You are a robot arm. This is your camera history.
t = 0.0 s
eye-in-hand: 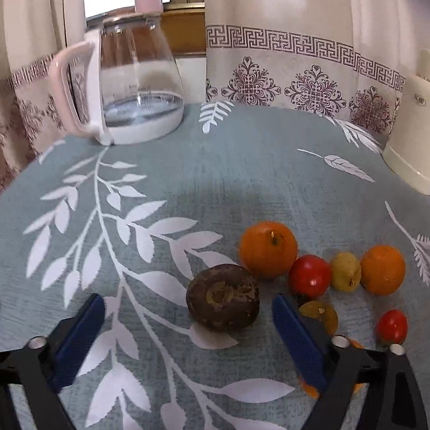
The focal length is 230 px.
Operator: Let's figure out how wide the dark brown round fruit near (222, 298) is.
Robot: 4.1 centimetres
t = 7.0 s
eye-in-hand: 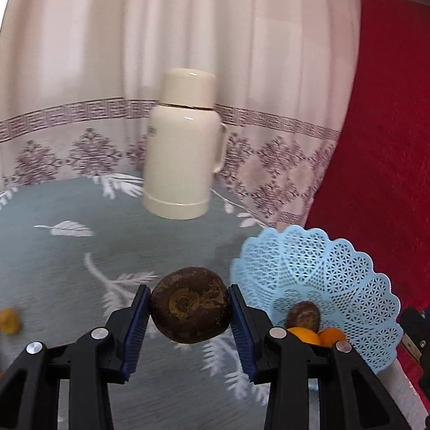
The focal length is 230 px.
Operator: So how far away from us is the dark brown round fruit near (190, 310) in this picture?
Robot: 10.2 centimetres
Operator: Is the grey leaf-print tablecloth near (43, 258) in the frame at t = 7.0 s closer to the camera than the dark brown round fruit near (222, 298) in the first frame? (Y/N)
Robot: N
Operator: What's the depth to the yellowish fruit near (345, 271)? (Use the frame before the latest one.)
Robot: 12.4 centimetres
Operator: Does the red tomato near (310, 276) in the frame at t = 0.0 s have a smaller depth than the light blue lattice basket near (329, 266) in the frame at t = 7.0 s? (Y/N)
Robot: Y
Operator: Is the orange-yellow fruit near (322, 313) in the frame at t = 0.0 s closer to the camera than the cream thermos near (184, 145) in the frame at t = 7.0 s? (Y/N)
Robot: Y
